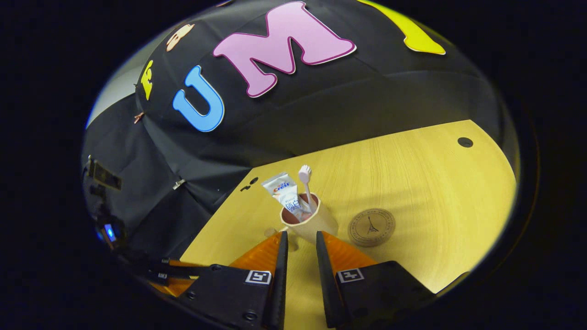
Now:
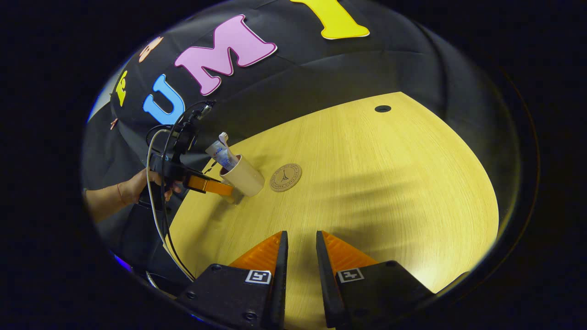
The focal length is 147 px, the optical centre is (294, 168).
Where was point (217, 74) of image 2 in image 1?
[272, 70]
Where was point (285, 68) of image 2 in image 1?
[364, 75]
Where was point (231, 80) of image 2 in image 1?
[291, 81]
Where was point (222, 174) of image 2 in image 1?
[286, 220]
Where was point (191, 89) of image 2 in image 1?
[234, 87]
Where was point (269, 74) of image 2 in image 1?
[344, 80]
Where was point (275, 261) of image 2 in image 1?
on the gripper
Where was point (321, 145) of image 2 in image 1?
[414, 185]
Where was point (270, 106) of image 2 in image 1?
[338, 121]
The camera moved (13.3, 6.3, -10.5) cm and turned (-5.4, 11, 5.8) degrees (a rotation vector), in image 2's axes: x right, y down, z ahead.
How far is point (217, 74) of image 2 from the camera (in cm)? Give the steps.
Same point in image 1: (272, 70)
Lens distortion: too large to triangulate
Depth by eye ≈ 38.8 cm
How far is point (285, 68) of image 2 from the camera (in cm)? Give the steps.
Same point in image 1: (364, 75)
Lens distortion: too large to triangulate
Depth by eye ≈ 39.1 cm
